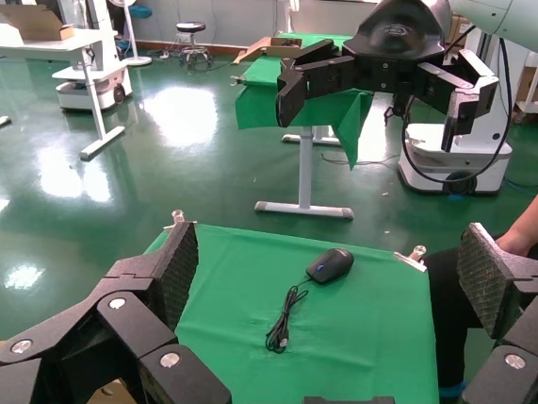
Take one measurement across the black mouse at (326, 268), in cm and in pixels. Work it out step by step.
Real span ≈ 9.7 cm
Endpoints: (312, 279), (349, 252)
Apparent span = √((349 − 312)² + (279 − 252)²) = 46 px
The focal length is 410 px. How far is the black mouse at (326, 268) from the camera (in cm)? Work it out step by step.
Distance from the camera = focal length × real span ÷ apparent span = 410 × 9.7 ÷ 46 = 86.5 cm
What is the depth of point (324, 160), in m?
2.976
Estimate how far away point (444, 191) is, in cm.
260.9
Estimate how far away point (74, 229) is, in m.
2.252
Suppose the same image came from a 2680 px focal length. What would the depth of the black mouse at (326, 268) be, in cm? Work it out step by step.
Distance from the camera = focal length × real span ÷ apparent span = 2680 × 9.7 ÷ 46 = 565.1 cm
